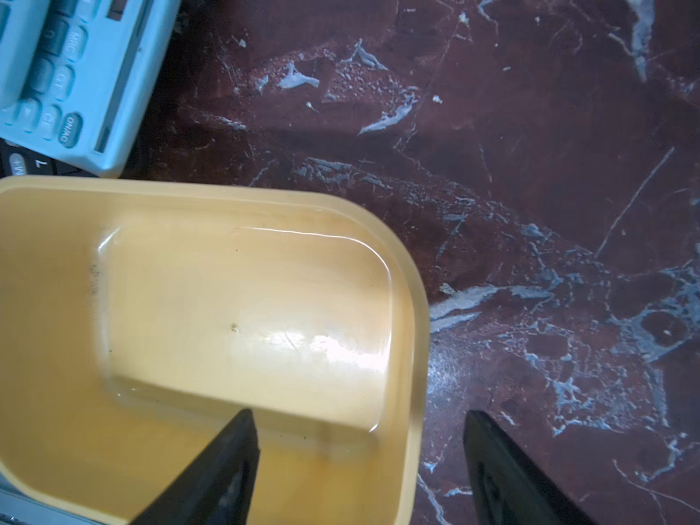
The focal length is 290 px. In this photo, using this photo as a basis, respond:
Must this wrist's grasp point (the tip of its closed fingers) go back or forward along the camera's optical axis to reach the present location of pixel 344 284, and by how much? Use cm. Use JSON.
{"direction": "forward", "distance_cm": 8.7}

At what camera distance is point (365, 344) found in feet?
0.606

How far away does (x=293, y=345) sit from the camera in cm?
19.5

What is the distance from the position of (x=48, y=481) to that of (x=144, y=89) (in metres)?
0.212

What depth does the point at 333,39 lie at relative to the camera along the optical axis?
172 mm

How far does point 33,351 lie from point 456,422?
0.263 m

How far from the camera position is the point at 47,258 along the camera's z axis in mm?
188

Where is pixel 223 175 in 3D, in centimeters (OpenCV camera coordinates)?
(-8.3, -5.4, 19.7)

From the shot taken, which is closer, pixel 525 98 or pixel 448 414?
pixel 525 98

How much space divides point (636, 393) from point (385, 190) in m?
0.175

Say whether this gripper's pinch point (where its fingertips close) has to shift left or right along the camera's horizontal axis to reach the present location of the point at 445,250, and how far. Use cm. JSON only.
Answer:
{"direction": "right", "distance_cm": 5.3}

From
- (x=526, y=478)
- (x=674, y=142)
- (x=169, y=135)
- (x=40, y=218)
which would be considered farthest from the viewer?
(x=169, y=135)

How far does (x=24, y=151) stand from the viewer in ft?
0.647

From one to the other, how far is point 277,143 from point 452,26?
117 mm

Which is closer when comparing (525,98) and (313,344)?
(525,98)

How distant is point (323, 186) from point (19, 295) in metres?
0.188

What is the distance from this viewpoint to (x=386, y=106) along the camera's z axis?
17.0 cm

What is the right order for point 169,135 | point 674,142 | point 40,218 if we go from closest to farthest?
point 674,142, point 40,218, point 169,135

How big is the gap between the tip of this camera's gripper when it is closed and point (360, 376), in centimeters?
9.4

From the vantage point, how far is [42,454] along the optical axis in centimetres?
17.9

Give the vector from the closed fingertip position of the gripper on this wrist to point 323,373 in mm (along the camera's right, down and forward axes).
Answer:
(-21, 18, 97)

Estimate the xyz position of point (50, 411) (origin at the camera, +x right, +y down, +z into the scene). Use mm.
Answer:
(-188, 87, 192)

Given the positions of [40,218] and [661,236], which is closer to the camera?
[661,236]

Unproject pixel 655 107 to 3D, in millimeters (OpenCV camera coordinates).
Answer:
(154, -72, 142)

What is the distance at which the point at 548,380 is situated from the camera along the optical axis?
167mm

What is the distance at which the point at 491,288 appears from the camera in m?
0.168

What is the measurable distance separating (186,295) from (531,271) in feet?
0.723
